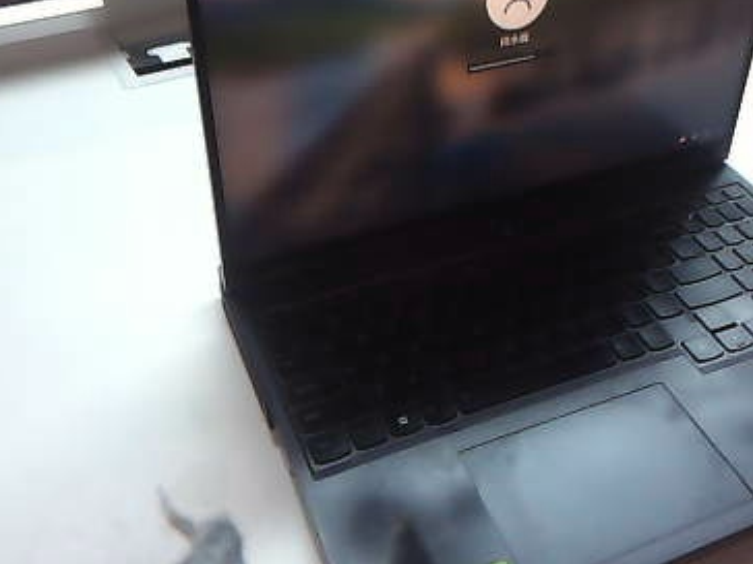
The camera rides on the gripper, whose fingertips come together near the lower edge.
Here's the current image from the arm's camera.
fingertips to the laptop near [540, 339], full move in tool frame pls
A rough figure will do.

Move 8 centimetres right, 25 centimetres down and 35 centimetres forward.

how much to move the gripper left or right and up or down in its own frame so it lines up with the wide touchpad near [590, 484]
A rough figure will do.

You'd move 9 centimetres right and 27 centimetres down.

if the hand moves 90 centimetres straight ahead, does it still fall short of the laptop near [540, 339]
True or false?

False

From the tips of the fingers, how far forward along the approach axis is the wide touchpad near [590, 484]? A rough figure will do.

Roughly 25 centimetres.

